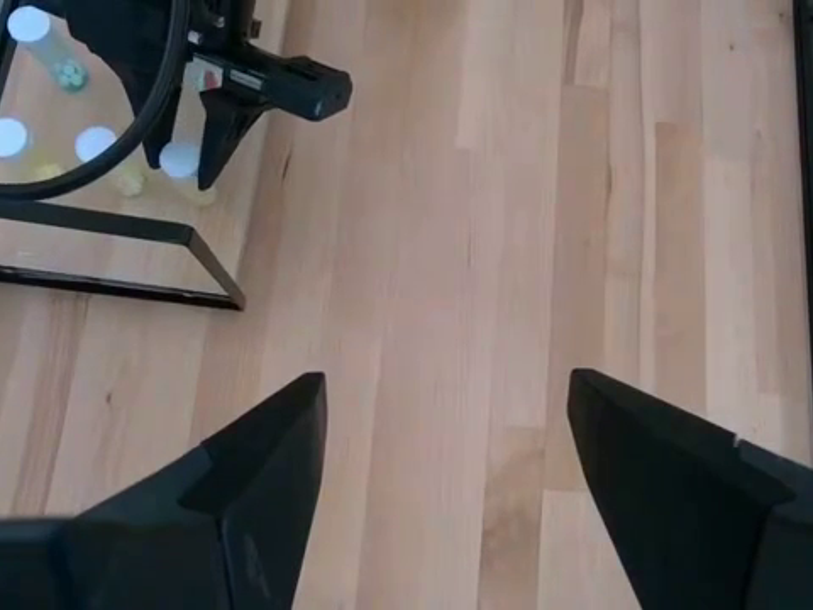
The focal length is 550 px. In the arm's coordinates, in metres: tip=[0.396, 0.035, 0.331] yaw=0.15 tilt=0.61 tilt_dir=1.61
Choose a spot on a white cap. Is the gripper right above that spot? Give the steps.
White cap: pixel (5, 133)
Going straight down, the gripper lands at: (378, 427)
Error right in the image ≈ -0.246 m
Error up in the image ≈ 0.179 m
Image right, in the arm's axes = (cos(yaw), sin(yaw)) = (cos(0.15), sin(0.15)) = (0.989, 0.149)
Image up, in the arm's axes = (-sin(yaw), cos(yaw)) = (-0.149, 0.989)
Move = error right × image right + error up × image up = -0.246 × (0.989, 0.149) + 0.179 × (-0.149, 0.989) = (-0.270, 0.140) m
Target = tip + move = (0.396, 0.035) + (-0.270, 0.140) = (0.126, 0.175) m
Distance to move = √((-0.270)² + 0.140²) = 0.304 m
Lined up (within 0.02 m)? 0.304 ≥ 0.02, so no
